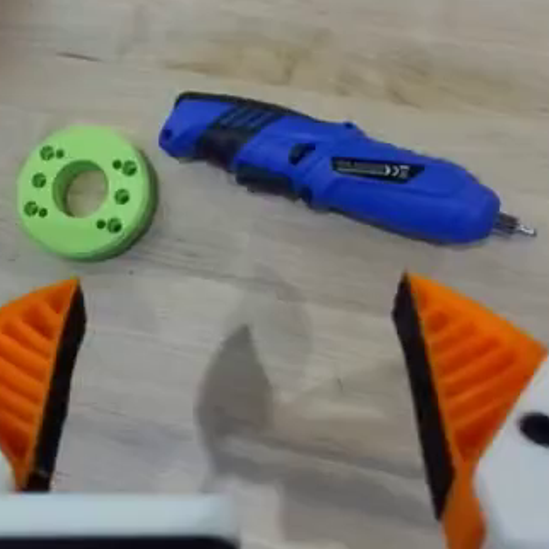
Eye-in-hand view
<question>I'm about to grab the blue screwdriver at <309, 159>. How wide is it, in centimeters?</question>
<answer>4.8 cm.</answer>
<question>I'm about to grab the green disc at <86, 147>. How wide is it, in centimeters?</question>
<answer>8.5 cm.</answer>
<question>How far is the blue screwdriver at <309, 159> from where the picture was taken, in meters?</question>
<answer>0.362 m.</answer>
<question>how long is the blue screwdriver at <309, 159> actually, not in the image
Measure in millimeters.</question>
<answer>219 mm.</answer>
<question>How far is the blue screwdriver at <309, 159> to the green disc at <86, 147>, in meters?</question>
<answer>0.146 m.</answer>
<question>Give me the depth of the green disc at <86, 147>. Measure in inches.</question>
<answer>15.9 in.</answer>
